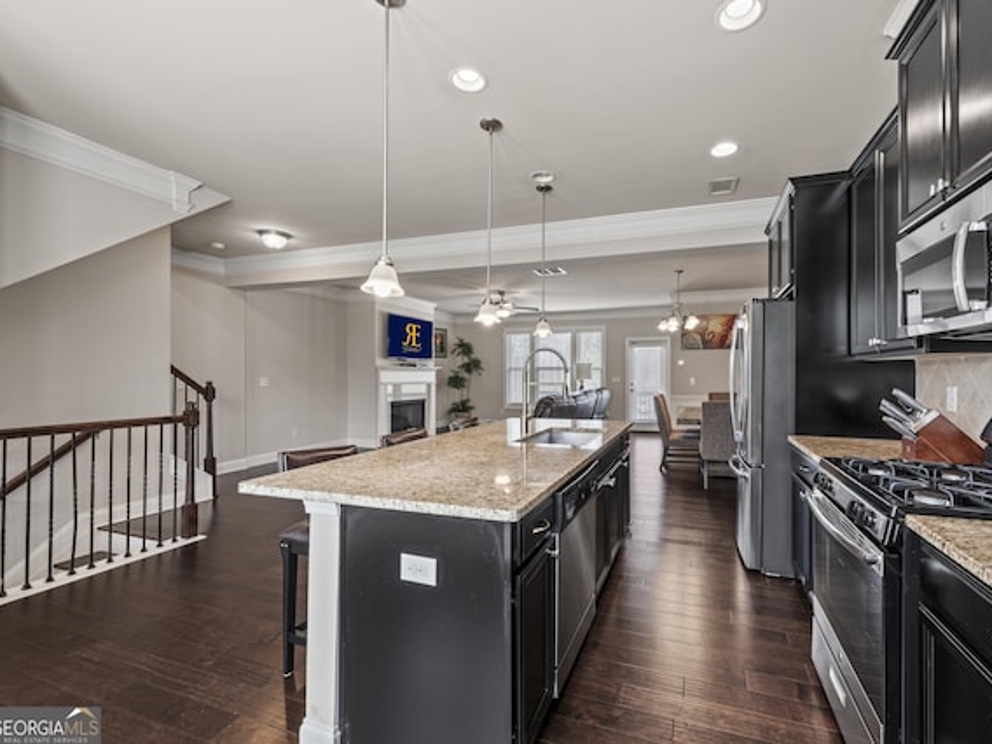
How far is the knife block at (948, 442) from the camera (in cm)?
192.0
